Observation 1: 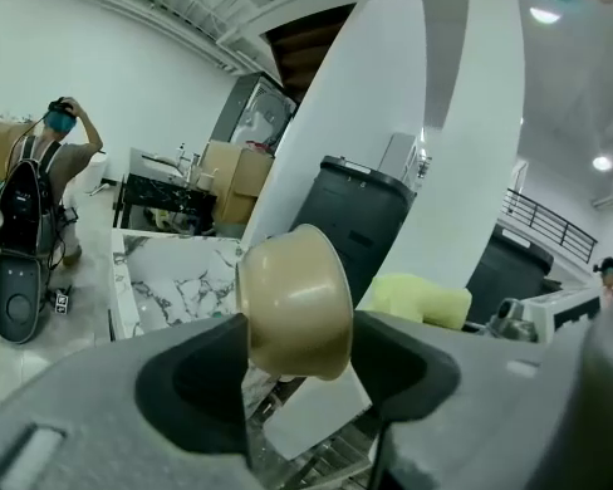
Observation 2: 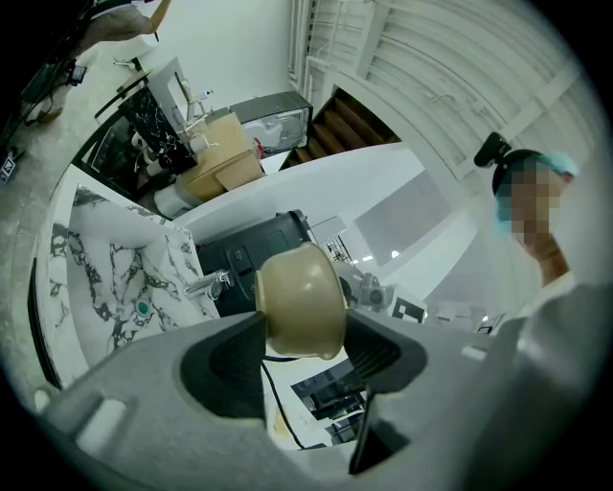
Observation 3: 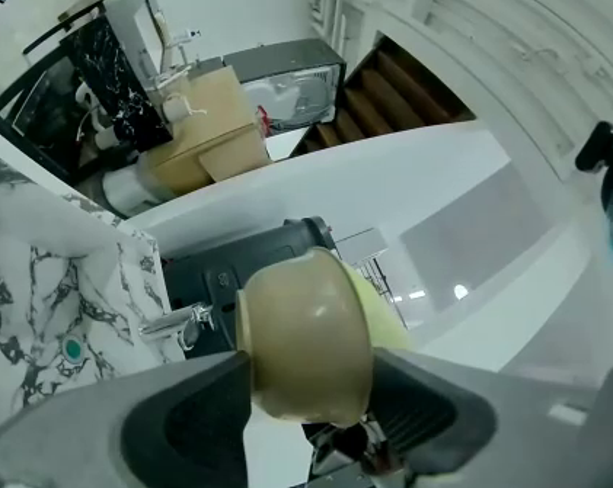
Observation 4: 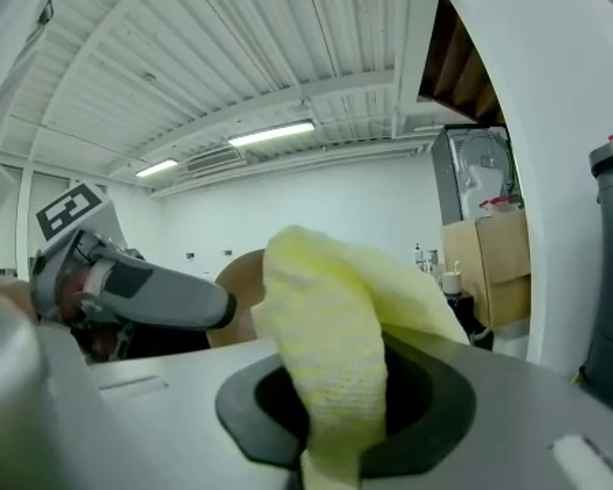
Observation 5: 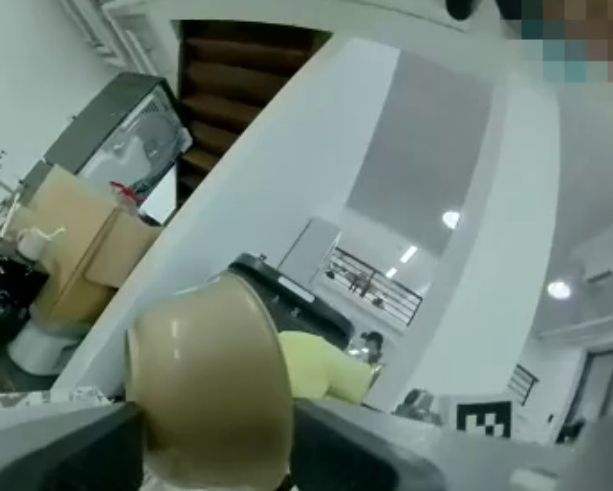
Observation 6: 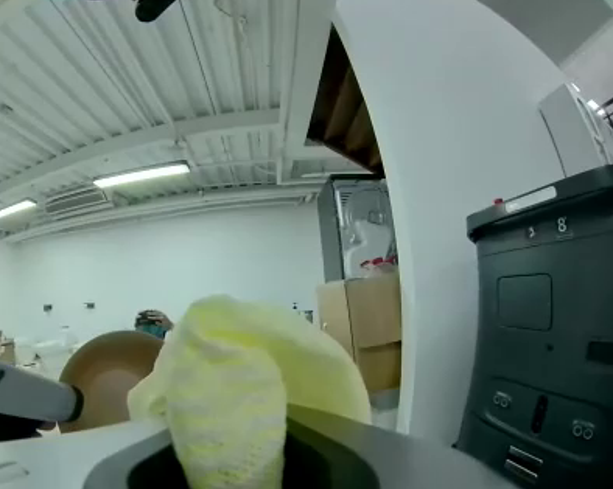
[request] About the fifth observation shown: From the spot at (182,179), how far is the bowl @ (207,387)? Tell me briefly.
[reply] Straight line: 287.4 centimetres.
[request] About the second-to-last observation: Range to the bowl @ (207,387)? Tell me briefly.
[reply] About 9.1 centimetres from the camera.
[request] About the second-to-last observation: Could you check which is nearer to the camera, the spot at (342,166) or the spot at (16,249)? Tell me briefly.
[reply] The spot at (16,249), it seems.
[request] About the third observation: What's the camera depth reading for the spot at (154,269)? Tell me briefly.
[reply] Close to 47.6 centimetres.
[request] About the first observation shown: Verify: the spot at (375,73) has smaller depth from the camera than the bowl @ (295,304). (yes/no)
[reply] no
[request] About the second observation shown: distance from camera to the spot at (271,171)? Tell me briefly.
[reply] Somewhere near 252.6 centimetres.
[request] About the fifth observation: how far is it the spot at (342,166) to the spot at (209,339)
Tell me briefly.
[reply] roughly 269.0 centimetres
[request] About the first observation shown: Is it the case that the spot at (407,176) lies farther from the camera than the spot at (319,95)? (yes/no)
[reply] yes
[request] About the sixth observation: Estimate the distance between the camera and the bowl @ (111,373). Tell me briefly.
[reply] Roughly 12.3 centimetres.
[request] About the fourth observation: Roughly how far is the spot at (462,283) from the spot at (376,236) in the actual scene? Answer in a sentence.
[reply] I'd say 257.5 centimetres.
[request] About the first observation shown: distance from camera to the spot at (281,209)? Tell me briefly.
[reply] Close to 119.2 centimetres.
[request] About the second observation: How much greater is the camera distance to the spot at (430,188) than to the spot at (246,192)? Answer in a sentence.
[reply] I'd say 142.9 centimetres.
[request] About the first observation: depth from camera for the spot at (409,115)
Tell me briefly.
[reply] 205.9 centimetres.
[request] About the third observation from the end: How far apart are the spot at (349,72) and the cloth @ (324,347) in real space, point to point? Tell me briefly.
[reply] About 260.6 centimetres, straight-line.
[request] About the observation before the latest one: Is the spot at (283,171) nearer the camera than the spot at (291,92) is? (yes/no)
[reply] no
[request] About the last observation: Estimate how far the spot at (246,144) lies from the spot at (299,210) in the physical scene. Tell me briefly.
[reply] approx 146.3 centimetres
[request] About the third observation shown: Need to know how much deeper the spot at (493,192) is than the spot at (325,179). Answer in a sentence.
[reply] My estimate is 135.9 centimetres.
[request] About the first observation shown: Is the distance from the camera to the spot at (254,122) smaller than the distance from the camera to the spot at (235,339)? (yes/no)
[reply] no
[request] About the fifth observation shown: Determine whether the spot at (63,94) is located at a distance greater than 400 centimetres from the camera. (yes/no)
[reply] no
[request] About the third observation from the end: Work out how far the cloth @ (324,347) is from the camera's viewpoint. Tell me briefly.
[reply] 7.0 centimetres.
